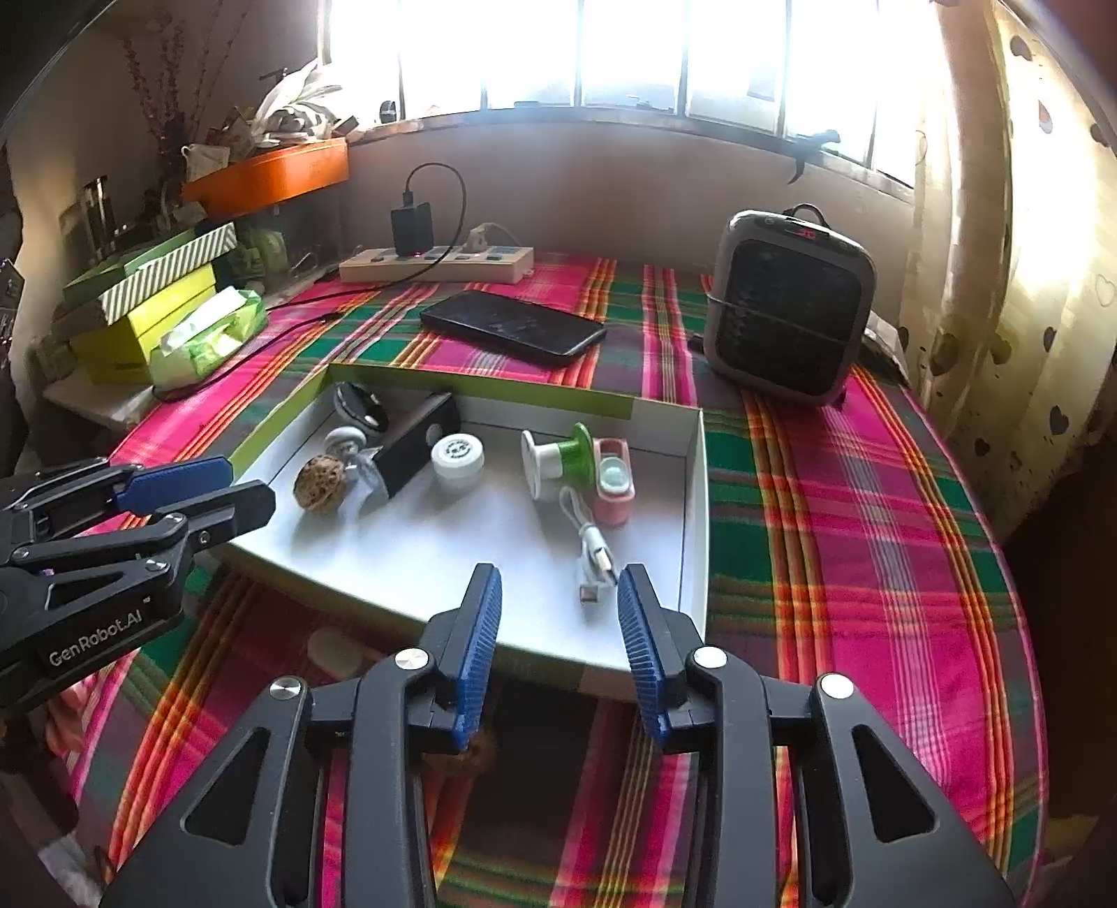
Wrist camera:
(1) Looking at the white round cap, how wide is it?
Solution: The true width of the white round cap is 2.7 cm.
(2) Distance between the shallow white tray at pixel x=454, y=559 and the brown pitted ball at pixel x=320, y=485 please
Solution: distance from the shallow white tray to the brown pitted ball is roughly 7.8 cm
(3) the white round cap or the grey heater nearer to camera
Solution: Between the white round cap and the grey heater, the one that comes first in depth is the white round cap.
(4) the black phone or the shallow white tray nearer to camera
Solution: Of the black phone and the shallow white tray, the shallower in depth is the shallow white tray.
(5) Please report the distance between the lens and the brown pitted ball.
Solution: The camera's distance to the brown pitted ball comes out to 19.1 cm.
